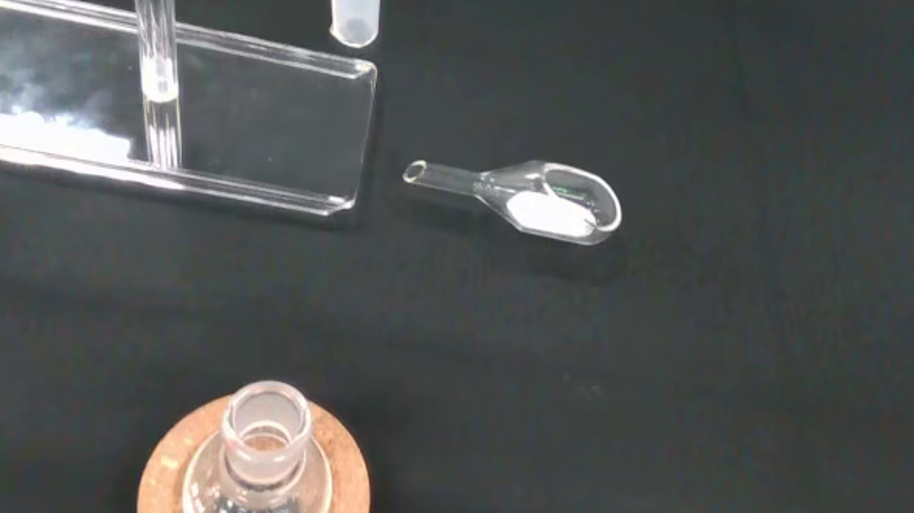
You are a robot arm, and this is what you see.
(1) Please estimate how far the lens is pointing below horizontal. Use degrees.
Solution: About 54 degrees.
